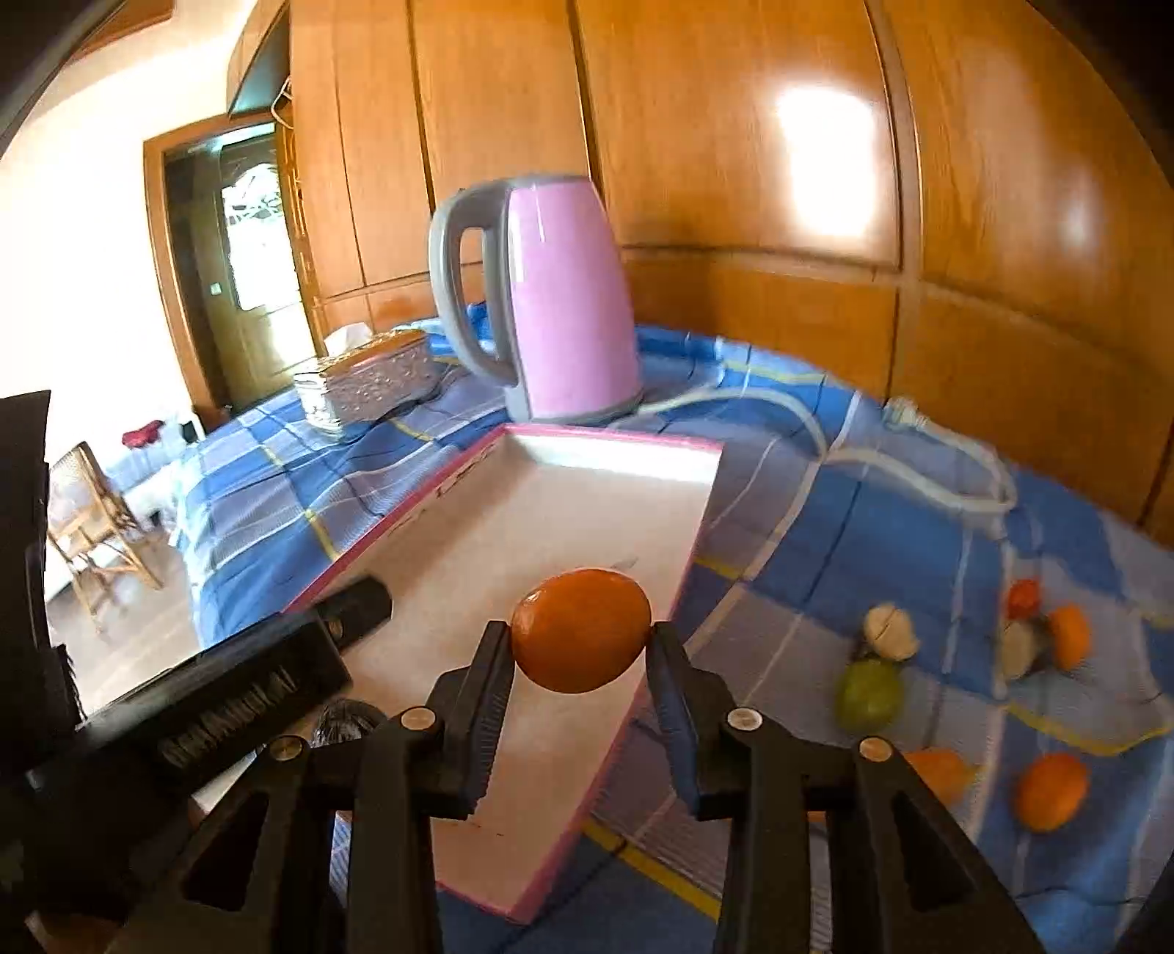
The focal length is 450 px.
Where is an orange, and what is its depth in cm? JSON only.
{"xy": [580, 627], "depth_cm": 11.1}
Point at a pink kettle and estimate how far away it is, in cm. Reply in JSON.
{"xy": [564, 362], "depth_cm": 38.9}
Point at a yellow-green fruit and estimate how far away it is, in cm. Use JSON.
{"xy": [870, 697], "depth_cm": 14.8}
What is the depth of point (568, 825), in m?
0.125
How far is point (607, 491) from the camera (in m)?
0.323
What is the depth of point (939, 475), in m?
0.289
